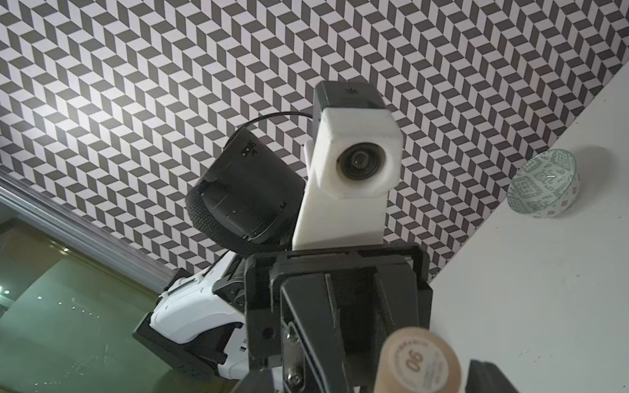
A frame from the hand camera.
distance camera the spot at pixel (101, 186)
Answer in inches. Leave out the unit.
25.4

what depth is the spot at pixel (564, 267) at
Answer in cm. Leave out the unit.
43.6

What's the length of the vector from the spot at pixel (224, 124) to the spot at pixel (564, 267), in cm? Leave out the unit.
57.2

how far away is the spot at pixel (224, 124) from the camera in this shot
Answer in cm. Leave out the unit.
60.8

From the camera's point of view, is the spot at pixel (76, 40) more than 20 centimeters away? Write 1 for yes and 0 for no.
1

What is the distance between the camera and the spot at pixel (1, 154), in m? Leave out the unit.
0.621

